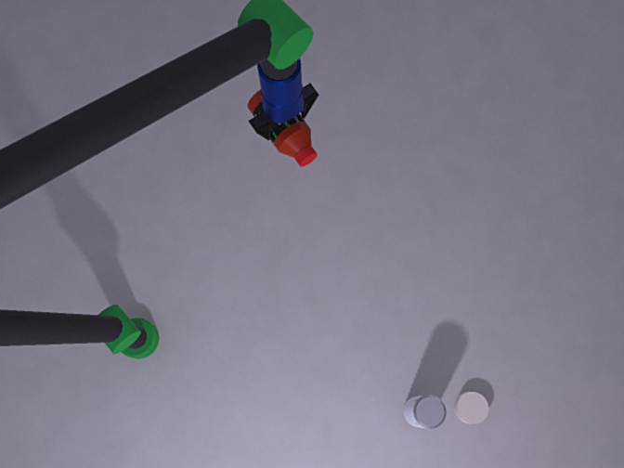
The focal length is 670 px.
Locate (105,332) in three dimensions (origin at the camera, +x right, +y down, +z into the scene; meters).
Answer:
(-0.309, 0.148, 1.005)

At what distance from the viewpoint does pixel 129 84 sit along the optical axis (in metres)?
0.610

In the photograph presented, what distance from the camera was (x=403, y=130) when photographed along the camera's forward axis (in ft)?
4.419

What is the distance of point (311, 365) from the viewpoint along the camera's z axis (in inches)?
48.39

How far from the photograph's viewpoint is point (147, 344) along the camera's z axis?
1.205 metres

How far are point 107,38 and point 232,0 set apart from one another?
0.899 feet

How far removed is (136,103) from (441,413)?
72.3 centimetres

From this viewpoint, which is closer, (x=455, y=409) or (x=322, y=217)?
(x=455, y=409)

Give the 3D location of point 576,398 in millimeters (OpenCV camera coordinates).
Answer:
(477, 297, 1212)

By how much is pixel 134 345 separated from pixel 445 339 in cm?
56.0

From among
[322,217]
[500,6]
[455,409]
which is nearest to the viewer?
[455,409]

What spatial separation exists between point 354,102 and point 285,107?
0.555 metres

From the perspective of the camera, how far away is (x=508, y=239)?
1289 mm

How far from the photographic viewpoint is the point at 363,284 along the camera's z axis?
4.157 feet

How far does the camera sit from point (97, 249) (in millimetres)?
1287

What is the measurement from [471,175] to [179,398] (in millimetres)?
699

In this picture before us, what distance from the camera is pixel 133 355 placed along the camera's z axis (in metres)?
1.201

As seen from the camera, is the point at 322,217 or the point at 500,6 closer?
the point at 322,217

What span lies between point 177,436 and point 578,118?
38.92 inches

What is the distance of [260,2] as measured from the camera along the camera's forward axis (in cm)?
68.4

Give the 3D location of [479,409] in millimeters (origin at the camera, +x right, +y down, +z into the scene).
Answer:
(294, 309, 1179)

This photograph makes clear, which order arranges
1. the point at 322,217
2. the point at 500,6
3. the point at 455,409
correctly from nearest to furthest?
the point at 455,409 < the point at 322,217 < the point at 500,6
